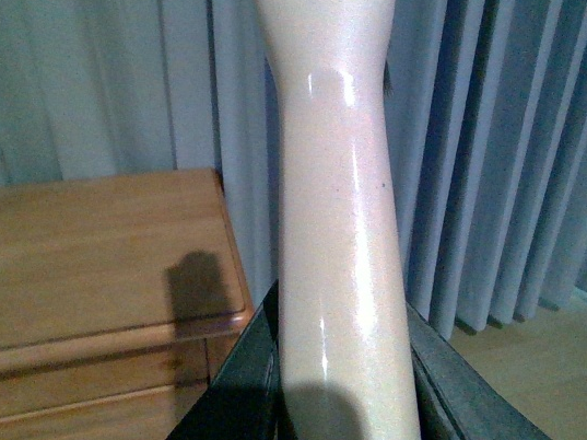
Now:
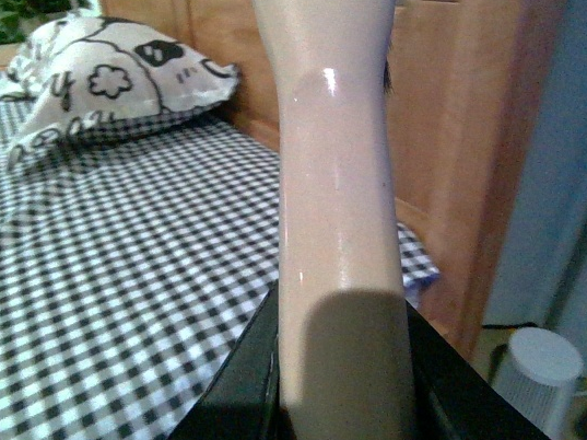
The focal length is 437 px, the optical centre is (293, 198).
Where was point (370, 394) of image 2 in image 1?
moved
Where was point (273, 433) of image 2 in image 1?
on the gripper
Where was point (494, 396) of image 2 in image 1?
on the gripper
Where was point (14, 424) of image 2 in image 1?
out of view
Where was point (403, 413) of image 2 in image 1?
on the gripper
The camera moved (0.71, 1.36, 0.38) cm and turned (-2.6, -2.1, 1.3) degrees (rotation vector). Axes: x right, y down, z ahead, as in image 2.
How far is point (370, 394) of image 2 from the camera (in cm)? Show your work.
Match in image 1: it moved, so can't triangulate
Depth by eye ≈ 6.8 cm
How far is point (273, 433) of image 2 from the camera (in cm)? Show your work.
Match in image 1: it moves with the camera, so can't triangulate
Depth by eye ≈ 6.7 cm
